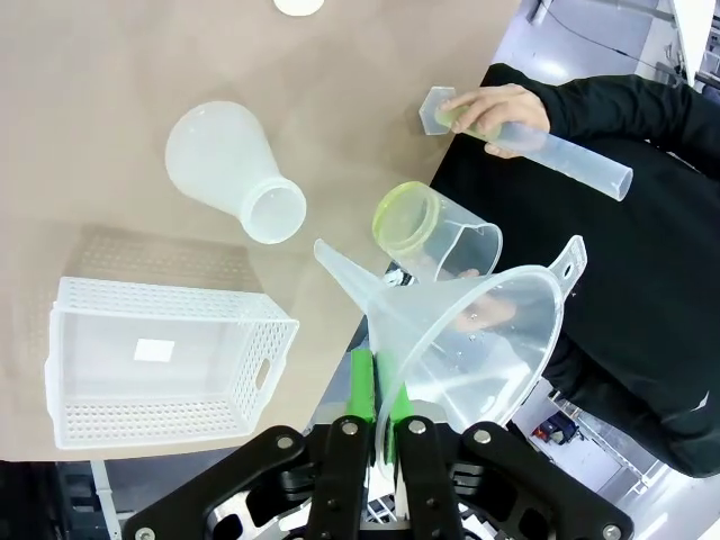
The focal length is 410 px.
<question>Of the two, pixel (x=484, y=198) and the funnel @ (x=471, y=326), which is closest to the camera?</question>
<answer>the funnel @ (x=471, y=326)</answer>
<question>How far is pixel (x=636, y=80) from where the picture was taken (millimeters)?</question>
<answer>434 millimeters</answer>
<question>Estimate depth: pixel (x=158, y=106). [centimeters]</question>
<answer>32.3 centimeters</answer>
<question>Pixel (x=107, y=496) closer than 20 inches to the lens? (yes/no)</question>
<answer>no</answer>
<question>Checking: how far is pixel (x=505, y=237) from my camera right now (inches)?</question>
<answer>21.5 inches</answer>
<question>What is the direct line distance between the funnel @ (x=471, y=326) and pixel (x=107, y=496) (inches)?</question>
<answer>59.5 inches</answer>
